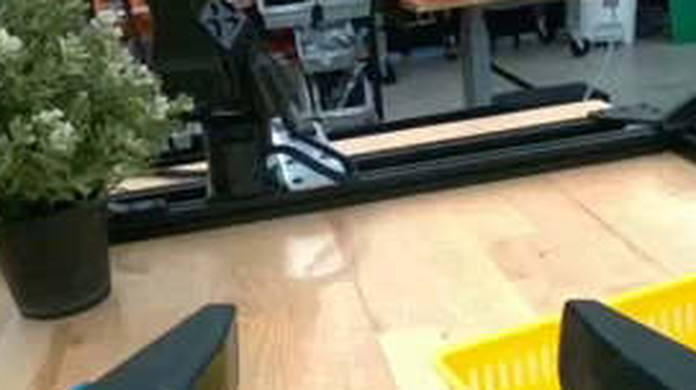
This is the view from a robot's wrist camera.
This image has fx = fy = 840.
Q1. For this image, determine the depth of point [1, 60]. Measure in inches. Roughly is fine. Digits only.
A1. 18

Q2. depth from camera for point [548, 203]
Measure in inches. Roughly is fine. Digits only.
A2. 25

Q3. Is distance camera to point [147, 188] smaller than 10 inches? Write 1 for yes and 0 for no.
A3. 0

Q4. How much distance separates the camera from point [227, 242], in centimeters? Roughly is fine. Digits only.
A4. 64

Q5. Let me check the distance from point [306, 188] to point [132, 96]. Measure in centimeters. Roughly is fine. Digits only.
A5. 20

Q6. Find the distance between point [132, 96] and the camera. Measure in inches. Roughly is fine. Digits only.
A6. 20

